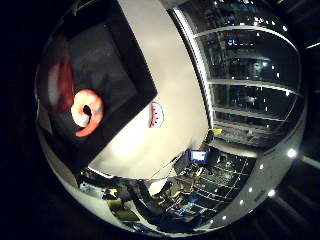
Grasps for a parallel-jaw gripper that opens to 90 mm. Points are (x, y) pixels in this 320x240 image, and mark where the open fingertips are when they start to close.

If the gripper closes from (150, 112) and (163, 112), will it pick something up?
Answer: Yes

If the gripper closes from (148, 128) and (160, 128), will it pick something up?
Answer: No

